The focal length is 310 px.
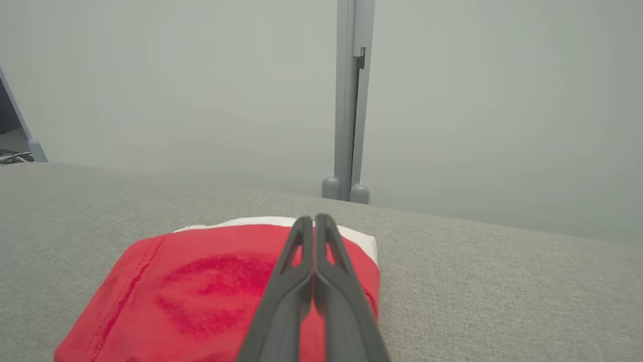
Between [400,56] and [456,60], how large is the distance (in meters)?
0.086

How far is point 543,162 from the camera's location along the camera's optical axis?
533mm

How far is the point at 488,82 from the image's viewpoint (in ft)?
1.661

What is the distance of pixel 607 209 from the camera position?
0.533 meters

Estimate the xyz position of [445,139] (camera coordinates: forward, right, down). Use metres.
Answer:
(0.566, 0.218, -0.073)

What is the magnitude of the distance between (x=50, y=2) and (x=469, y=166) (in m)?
0.962

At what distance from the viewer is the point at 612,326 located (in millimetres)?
217

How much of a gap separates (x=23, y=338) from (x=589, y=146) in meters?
0.713

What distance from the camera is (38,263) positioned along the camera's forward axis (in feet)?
0.829

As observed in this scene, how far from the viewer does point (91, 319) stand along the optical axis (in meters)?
0.152

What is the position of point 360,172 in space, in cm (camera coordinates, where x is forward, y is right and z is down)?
(65.0, 7.9, -1.7)

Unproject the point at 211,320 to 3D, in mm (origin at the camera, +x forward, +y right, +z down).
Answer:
(152, -56, 71)

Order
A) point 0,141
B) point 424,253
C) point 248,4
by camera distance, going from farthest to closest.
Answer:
point 0,141 > point 248,4 > point 424,253

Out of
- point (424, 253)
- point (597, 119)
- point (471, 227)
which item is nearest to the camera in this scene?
point (424, 253)

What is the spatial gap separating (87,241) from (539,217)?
68.3 centimetres

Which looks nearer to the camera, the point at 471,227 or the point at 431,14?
the point at 471,227

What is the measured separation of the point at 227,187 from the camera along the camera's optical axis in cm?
39.4

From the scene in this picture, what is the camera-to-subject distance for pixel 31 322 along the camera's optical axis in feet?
0.658

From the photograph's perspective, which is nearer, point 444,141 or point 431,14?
point 431,14

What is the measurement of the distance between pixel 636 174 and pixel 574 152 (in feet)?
0.327

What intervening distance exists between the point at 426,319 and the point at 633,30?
0.501m

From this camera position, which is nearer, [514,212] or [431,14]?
[431,14]

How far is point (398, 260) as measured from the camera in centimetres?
27.3
